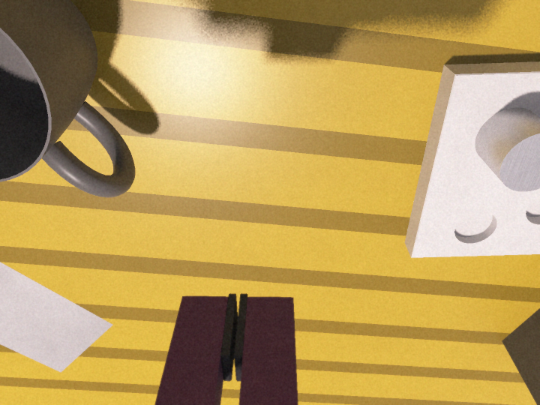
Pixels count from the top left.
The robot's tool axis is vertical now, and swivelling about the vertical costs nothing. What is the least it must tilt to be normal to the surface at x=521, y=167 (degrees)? 0 deg
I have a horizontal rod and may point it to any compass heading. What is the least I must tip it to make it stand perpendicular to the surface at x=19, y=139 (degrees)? 4 deg
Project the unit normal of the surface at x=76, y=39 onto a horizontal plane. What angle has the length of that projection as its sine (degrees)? 84 deg
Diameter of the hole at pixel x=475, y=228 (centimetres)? 2.4 cm
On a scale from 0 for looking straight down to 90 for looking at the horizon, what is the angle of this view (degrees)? 36 deg
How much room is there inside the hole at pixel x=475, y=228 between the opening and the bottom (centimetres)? 0.6 cm
